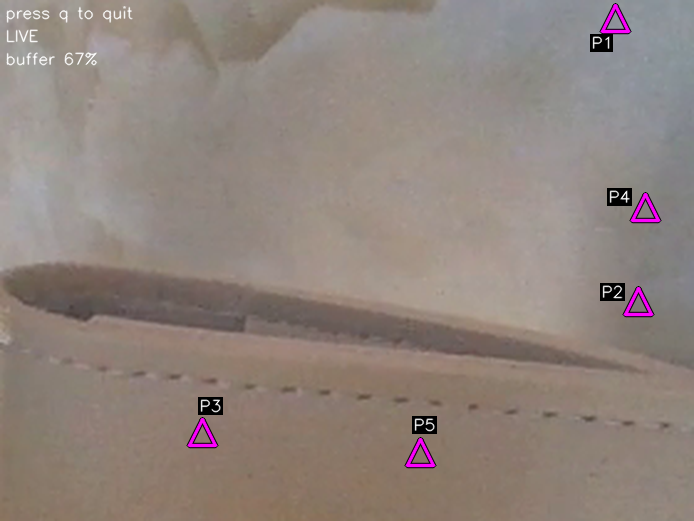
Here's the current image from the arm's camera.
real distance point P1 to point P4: 1.7 centimetres
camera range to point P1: 9.3 centimetres
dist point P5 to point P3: 1.8 centimetres
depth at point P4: 9.3 centimetres
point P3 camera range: 8.1 centimetres
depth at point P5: 8.0 centimetres
